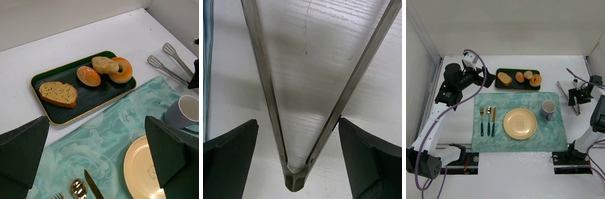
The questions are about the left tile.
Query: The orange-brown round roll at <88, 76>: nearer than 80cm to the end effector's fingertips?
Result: Yep.
